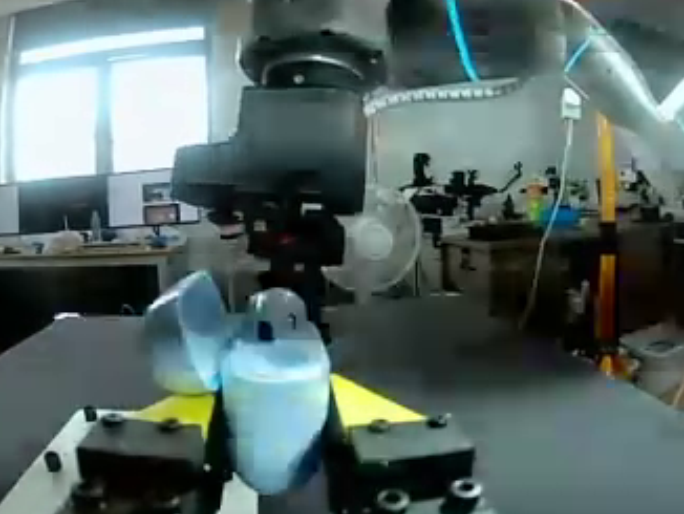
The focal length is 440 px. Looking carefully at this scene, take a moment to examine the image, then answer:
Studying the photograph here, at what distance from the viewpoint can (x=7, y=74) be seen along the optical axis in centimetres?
232.6

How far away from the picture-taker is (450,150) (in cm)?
289.5

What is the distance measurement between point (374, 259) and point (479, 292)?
0.657m

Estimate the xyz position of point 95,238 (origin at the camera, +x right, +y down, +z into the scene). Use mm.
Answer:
(-1403, -87, 2249)

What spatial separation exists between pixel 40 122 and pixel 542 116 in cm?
369.8

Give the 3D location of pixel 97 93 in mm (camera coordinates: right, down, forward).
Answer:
(-1680, -1128, 2575)

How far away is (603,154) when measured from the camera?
88.5 cm

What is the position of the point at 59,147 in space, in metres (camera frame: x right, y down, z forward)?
(-1.964, -0.742, 2.570)

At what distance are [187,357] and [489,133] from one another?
3.149 meters

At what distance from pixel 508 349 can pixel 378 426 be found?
0.436m

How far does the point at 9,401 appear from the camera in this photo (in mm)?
324

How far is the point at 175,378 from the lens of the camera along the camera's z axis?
10.0 cm

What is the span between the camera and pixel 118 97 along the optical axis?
103.14 inches

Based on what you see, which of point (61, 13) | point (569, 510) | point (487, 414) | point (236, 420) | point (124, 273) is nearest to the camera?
point (236, 420)

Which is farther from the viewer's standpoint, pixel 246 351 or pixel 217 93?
pixel 217 93

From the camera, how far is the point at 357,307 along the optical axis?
735 mm

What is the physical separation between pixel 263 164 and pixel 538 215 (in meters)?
1.752

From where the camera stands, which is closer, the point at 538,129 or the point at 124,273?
the point at 124,273

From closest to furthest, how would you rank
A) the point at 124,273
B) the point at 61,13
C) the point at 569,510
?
the point at 569,510, the point at 124,273, the point at 61,13

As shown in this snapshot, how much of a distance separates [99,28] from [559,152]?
348.4 centimetres

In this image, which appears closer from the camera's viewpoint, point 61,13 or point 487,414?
point 487,414

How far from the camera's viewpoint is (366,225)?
1.236m

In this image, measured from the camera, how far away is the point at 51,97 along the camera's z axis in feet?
8.251
